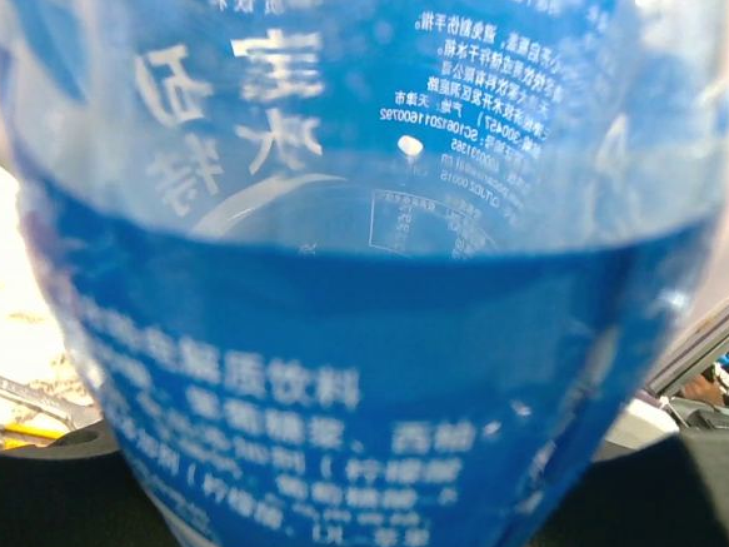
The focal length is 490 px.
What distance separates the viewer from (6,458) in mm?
33

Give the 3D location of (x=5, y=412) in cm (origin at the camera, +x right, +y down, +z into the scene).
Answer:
(-34.7, 13.4, 46.9)

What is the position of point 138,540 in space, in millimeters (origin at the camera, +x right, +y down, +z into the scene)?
(-20, 23, 42)

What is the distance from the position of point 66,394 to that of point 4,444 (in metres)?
0.58

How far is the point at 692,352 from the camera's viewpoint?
2.233ft

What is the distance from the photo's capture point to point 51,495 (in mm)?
31

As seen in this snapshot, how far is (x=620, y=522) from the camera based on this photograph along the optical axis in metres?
0.03

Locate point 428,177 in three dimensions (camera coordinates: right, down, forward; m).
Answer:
(0.025, -0.037, 0.191)

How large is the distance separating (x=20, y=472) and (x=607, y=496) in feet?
0.13

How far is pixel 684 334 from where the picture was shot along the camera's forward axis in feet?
2.26

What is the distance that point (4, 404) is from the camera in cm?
47.4

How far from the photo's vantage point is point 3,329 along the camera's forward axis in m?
0.54

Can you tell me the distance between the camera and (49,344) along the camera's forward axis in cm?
55.7

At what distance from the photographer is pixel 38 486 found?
1.25 inches
